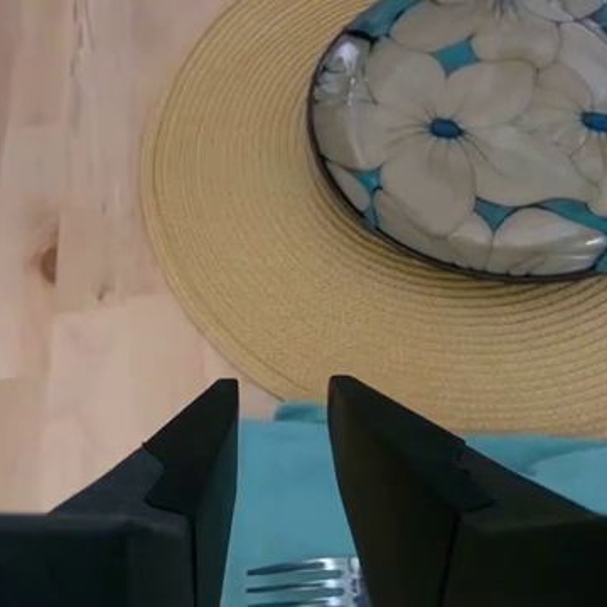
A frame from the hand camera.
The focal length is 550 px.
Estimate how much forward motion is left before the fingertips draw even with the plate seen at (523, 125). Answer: Roughly 9.1 in
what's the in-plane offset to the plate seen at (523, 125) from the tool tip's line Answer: Right by 6.0 in / up by 1.9 in
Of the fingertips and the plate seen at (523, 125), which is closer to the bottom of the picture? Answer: The fingertips
